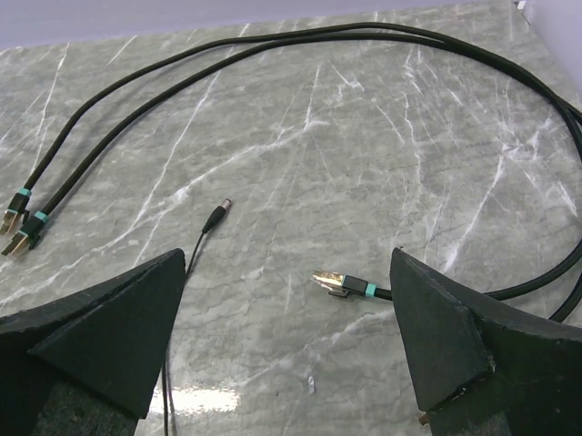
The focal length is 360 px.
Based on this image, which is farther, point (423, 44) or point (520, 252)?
point (423, 44)

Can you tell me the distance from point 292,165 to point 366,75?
0.464 ft

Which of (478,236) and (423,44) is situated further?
(423,44)

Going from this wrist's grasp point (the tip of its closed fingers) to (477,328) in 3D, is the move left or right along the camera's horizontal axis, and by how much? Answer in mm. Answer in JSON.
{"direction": "right", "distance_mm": 44}

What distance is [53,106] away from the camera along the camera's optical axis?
1.296 ft

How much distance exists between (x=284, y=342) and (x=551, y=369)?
193 millimetres

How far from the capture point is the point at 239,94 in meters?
0.376

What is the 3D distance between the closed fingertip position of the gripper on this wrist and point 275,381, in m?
0.109

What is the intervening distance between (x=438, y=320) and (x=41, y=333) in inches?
3.67

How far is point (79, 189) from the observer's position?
32.2cm

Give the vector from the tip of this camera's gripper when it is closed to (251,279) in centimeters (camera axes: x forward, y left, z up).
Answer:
(10.9, 2.8, -2.7)

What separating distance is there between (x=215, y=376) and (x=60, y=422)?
15.8 cm

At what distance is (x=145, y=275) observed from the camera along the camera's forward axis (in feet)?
0.376

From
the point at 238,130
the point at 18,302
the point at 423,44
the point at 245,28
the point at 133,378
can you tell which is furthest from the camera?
the point at 245,28

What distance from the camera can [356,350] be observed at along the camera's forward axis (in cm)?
22.4

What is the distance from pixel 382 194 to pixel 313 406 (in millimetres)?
163

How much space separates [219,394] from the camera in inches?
8.56

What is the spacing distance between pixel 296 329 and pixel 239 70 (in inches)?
11.65

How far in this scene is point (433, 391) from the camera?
0.334 ft

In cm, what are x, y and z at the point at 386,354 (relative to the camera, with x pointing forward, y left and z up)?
(22.1, -5.5, -8.6)

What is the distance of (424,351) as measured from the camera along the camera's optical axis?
0.109 m

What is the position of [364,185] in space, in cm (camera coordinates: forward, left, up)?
(29.5, -5.5, 2.5)

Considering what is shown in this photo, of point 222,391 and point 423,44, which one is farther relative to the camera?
point 423,44

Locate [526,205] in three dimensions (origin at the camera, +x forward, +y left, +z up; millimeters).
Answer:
(270, -175, 8)

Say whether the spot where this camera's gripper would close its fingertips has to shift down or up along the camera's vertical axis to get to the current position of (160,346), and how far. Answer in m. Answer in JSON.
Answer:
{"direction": "down", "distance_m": 0.027}

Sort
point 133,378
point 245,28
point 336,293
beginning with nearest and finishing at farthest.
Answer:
point 133,378 → point 336,293 → point 245,28

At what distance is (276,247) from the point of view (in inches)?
10.65
